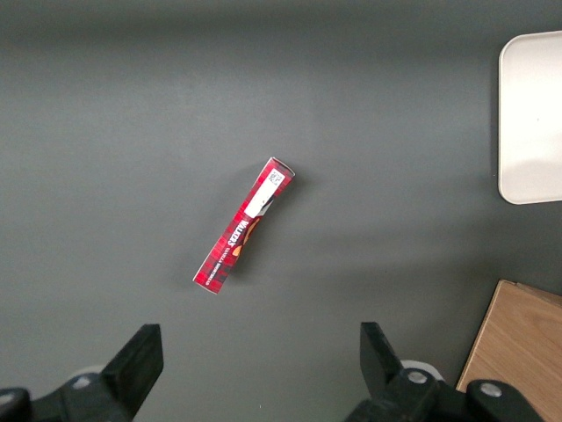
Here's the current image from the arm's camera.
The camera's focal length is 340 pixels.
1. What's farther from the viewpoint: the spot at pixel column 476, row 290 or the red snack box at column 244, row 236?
The spot at pixel column 476, row 290.
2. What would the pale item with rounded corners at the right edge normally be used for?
It looks like a tray, which is normally used for holding or carrying things.
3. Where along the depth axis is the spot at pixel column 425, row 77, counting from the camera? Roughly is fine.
53 centimeters.
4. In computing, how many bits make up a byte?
Eight bits
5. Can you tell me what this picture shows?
A slim red checked box lies on a grey surface, with a pale tray and a wooden object at the right and two black gripper parts along the bottom edge.
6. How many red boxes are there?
Just one
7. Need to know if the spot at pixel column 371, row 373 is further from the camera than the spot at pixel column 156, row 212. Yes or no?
No.
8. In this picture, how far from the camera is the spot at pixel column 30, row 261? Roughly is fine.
57 centimeters.
